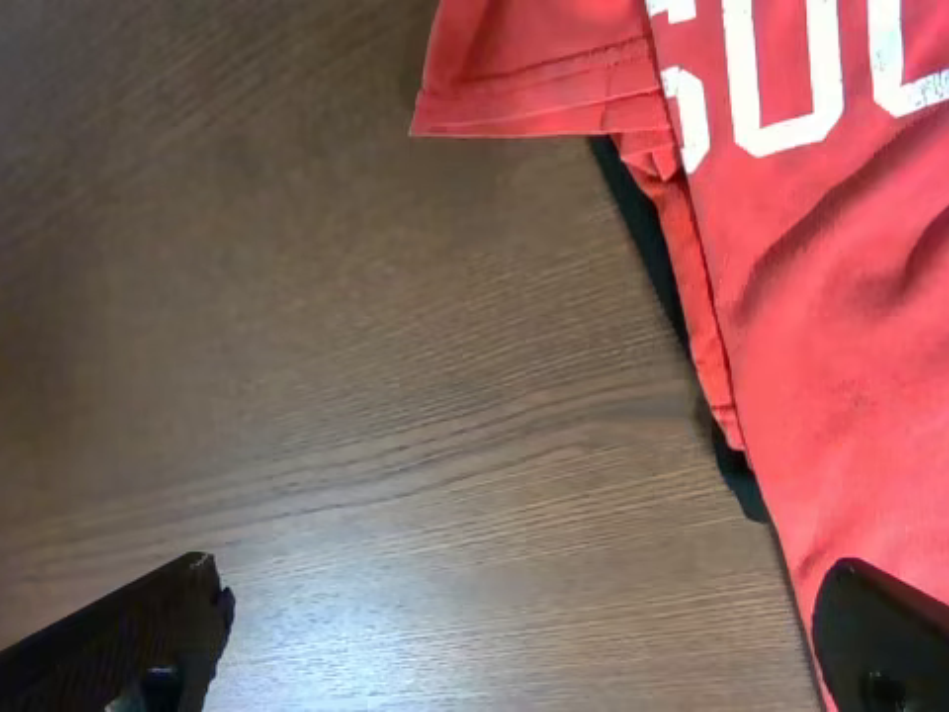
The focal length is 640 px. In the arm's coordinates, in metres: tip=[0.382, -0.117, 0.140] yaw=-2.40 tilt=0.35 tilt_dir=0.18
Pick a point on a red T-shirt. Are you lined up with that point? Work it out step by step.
Red T-shirt: pixel (902, 188)
Going straight down, the gripper lands at: (644, 357)
Error right in the picture ≈ 0.069 m
Error up in the picture ≈ 0.059 m
Picture right, in the arm's axes = (cos(yaw), sin(yaw)) = (cos(-2.40), sin(-2.40)) = (-0.737, -0.675)
Picture up, in the arm's axes = (-sin(yaw), cos(yaw)) = (0.675, -0.737)
Move = error right · picture right + error up · picture up = 0.069 · (-0.737, -0.675) + 0.059 · (0.675, -0.737) = (-0.011, -0.090) m
Target = tip + move = (0.382, -0.117) + (-0.011, -0.090) = (0.371, -0.207) m
Distance to move = √((-0.011)² + (-0.090)²) = 0.091 m
Lined up (within 0.02 m)? 0.091 ≥ 0.02, so no
